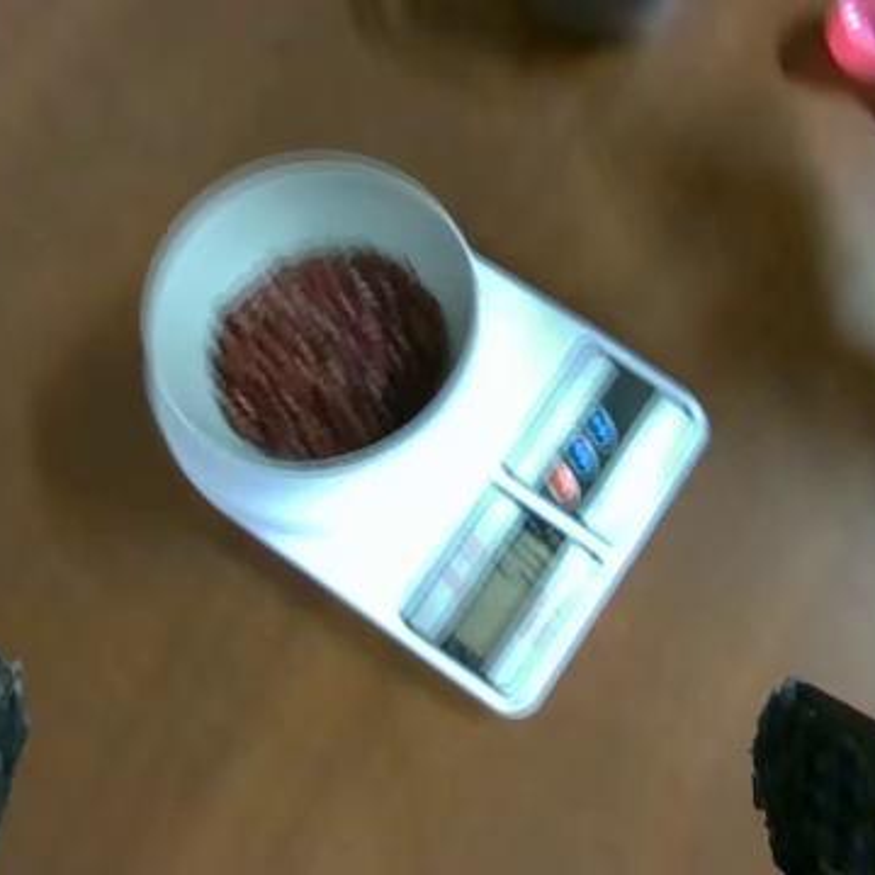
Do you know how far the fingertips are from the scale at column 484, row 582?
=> 228 mm.
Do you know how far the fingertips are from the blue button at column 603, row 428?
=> 255 mm.
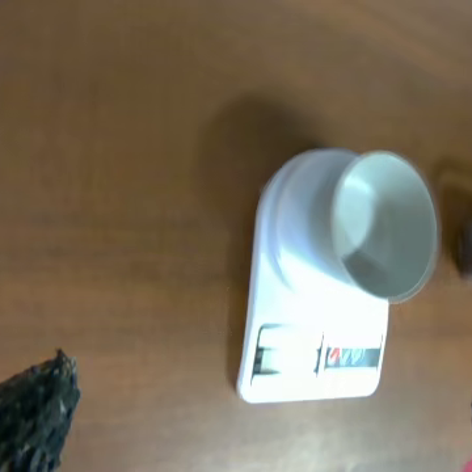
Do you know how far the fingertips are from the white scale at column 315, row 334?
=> 285 mm.
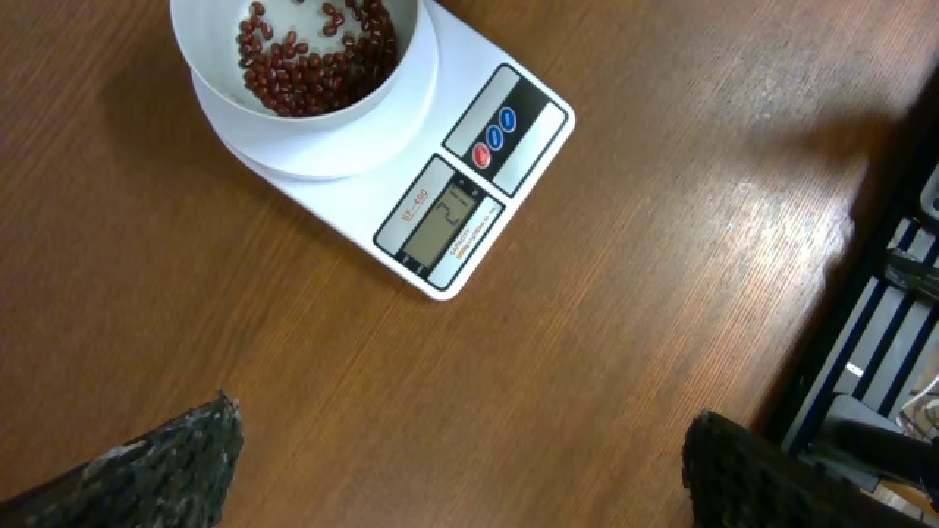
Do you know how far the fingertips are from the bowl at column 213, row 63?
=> 244 mm.
